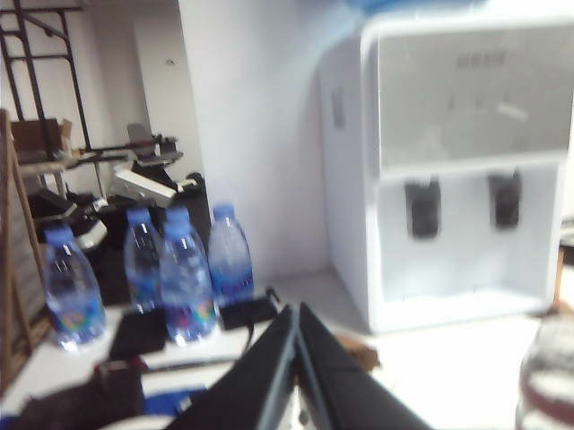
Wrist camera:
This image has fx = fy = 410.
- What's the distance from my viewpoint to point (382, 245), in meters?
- 0.527 m
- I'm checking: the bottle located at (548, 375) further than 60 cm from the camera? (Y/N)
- N
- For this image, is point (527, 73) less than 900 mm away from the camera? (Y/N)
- Y
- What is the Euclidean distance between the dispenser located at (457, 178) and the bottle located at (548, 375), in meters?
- 0.273 m
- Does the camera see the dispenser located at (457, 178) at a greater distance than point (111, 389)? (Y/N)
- Y
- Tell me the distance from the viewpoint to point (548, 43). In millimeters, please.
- 434 mm
